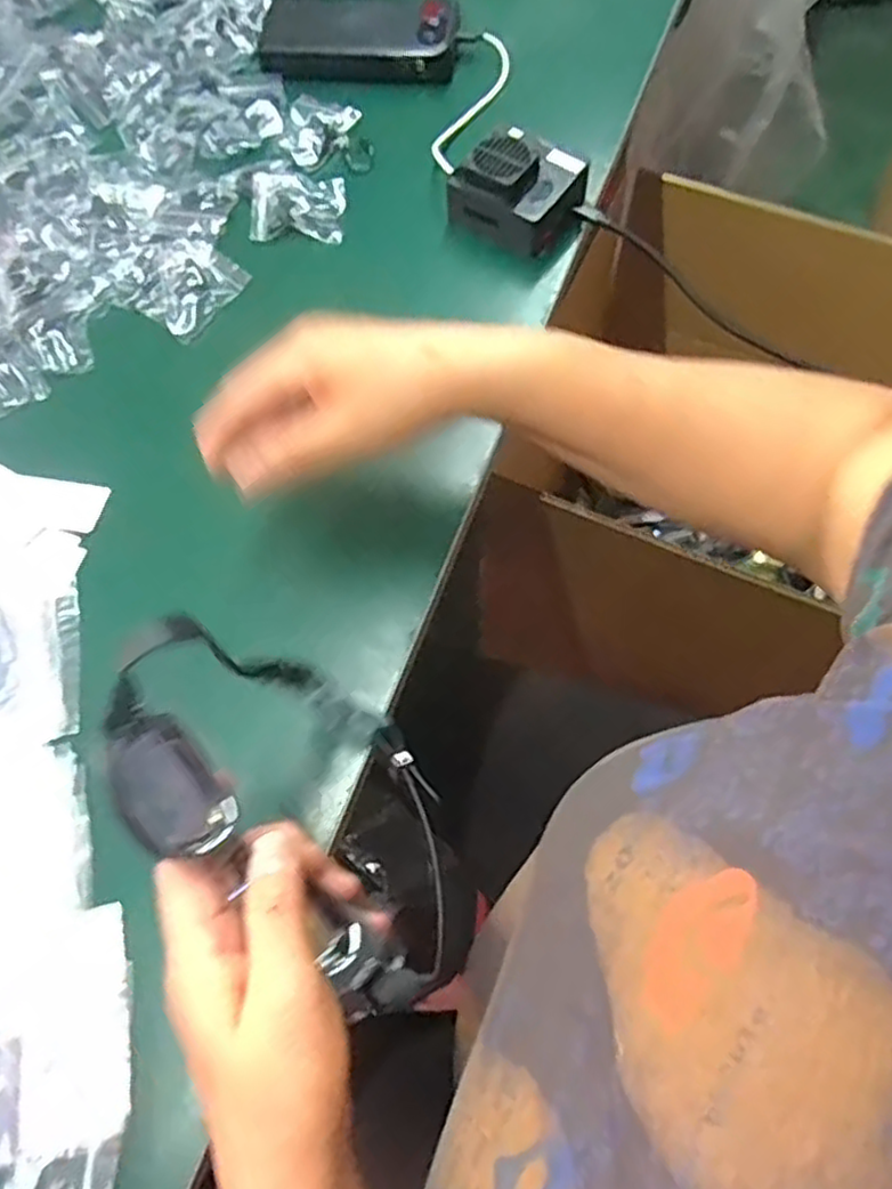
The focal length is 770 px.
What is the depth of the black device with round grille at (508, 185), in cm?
53.3
